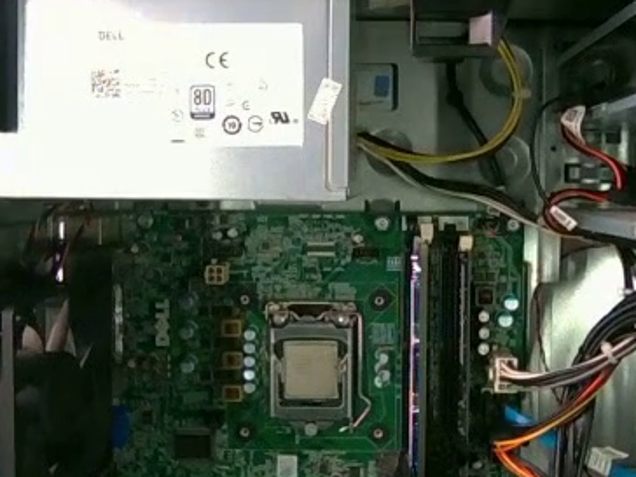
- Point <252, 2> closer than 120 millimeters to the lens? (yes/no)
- no
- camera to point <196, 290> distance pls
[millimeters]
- 394 millimeters
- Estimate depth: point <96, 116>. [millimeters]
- 248 millimeters
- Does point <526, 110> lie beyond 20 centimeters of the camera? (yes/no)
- yes
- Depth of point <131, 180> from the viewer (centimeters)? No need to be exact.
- 25 centimeters
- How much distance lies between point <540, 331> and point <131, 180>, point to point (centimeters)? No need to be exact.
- 24 centimeters
